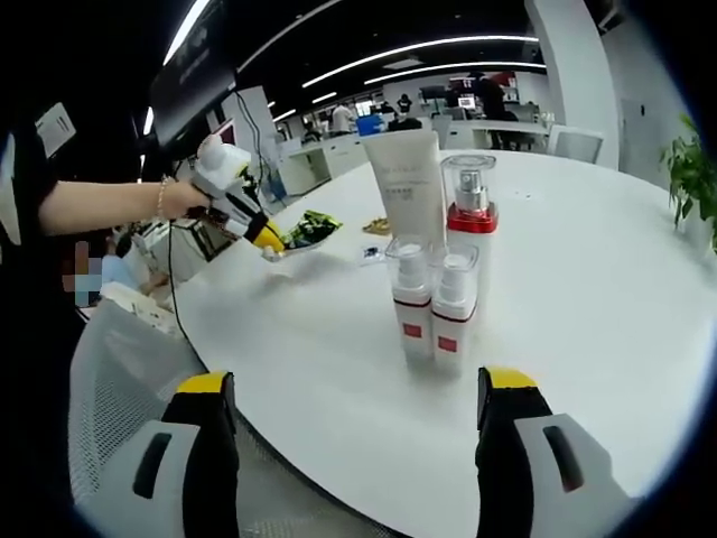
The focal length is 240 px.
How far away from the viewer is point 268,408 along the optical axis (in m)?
0.203

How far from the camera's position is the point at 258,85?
3598 mm

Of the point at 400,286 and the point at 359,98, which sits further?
the point at 359,98

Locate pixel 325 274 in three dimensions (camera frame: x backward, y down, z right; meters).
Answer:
(-0.379, 0.008, -0.048)

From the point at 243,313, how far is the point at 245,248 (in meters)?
0.285

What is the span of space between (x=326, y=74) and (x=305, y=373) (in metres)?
5.928

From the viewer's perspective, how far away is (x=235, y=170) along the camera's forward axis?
0.905ft

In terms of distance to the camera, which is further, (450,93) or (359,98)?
(359,98)

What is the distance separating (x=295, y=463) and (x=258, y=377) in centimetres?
11.7

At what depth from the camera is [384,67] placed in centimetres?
387.9

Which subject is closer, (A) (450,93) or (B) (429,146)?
(B) (429,146)

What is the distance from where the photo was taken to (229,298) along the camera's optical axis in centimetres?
40.0

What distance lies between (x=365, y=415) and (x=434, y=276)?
0.136 metres

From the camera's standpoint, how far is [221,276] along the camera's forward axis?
0.487m

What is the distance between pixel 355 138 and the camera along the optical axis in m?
2.682

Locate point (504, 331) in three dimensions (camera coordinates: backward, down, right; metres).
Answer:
(-0.205, 0.064, 0.155)

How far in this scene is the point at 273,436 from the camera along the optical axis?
176mm
